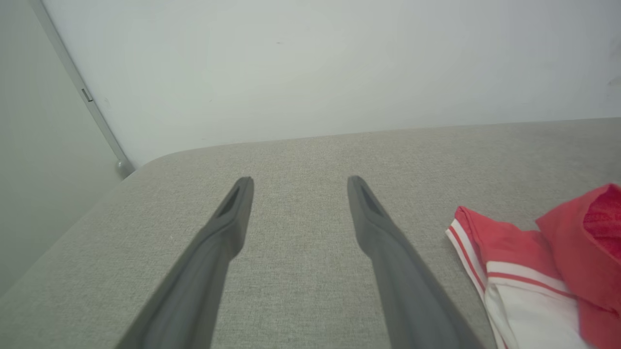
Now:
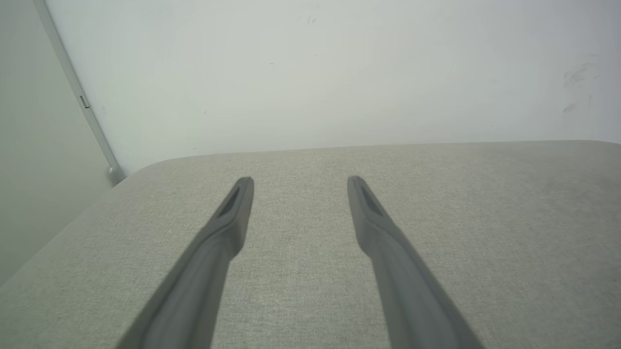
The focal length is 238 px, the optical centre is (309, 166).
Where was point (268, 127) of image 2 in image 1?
[278, 114]
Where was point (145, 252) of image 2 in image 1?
[144, 262]
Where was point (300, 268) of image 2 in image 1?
[319, 284]
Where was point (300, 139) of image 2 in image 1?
[312, 125]
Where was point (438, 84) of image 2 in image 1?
[466, 58]
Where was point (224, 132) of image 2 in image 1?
[231, 120]
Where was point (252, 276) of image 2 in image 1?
[263, 293]
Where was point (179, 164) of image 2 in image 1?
[184, 158]
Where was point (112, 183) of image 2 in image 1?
[121, 177]
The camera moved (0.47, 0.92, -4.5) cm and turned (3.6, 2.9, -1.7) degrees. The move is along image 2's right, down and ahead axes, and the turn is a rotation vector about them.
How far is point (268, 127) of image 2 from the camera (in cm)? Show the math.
Match in image 1: (278, 114)
Lens distortion: small
With the camera's turn undone = (278, 114) rotated by (-3.6, -2.9, 1.7) degrees = (267, 128)
Disparity in x = 267 − 268 = -1 px, too small to triangulate
Depth by eye ≈ 71.0 cm
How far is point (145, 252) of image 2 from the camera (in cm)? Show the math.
Match in image 1: (144, 262)
Lens distortion: small
With the camera's turn undone = (144, 262) rotated by (-3.6, -2.9, 1.7) degrees = (117, 278)
Disparity in x = 117 − 145 = -28 px
Pixels from centre = 117 − 309 = -192 px
Depth = (focal length × move right − pixels from centre × move ahead) / disparity = (238 × 0.47 − (-192) × (-4.5)) / (-28) = (111.86 − 864) / (-28) = -752.14 / (-28) = 26.9 cm
